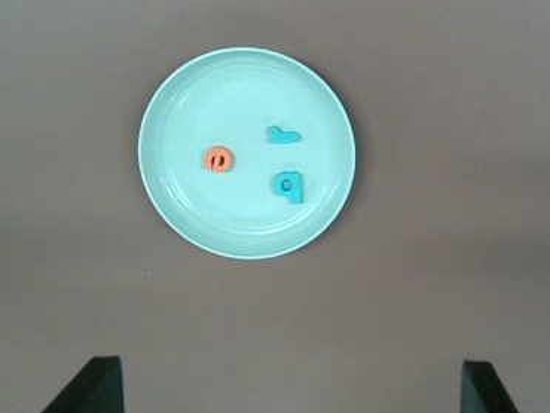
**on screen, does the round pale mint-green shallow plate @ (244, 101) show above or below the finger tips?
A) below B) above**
B) above

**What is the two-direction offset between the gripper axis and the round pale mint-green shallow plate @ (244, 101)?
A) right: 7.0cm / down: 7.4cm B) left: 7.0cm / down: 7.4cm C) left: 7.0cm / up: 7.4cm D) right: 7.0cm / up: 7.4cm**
C) left: 7.0cm / up: 7.4cm

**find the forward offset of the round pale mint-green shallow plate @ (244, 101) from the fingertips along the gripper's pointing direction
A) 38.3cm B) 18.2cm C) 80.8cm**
A) 38.3cm

